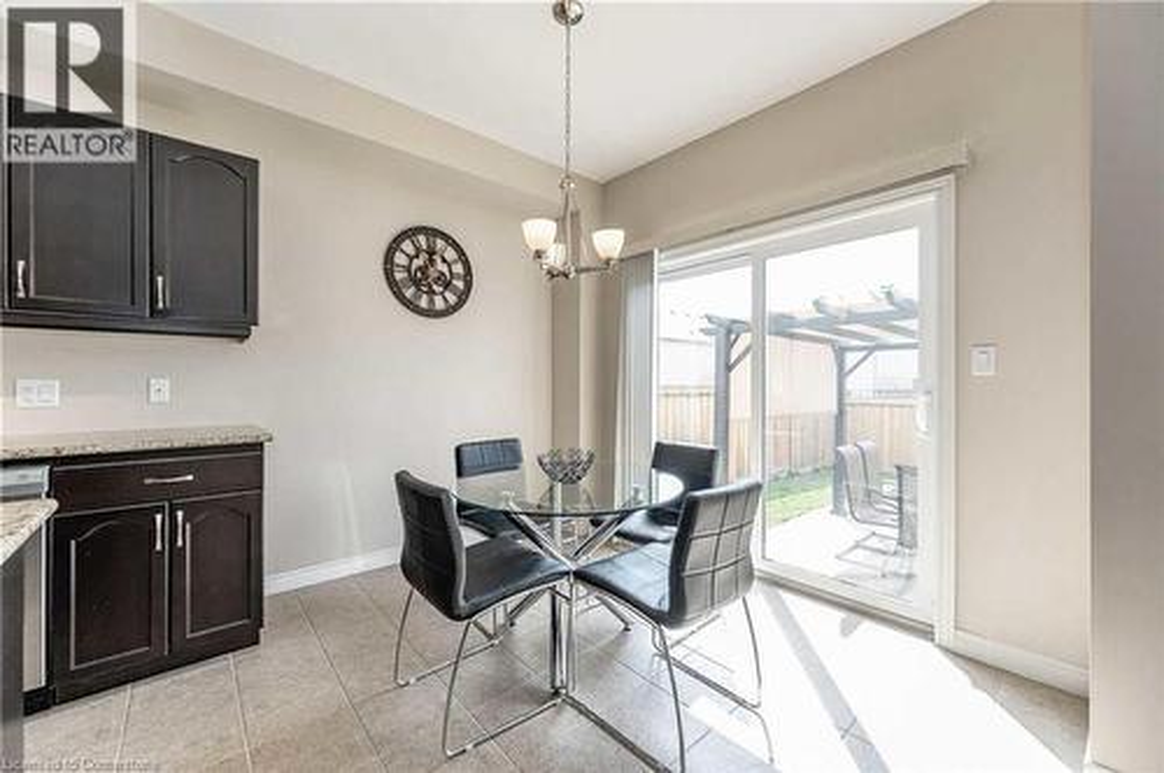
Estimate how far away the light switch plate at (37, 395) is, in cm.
223.2
